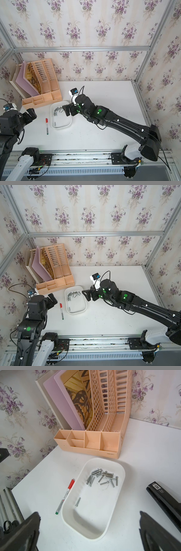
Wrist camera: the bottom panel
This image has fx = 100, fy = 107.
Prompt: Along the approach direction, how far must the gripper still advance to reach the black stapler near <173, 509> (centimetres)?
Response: 12

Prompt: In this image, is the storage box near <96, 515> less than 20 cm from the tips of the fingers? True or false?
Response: false

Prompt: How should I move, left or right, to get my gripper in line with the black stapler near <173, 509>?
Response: right

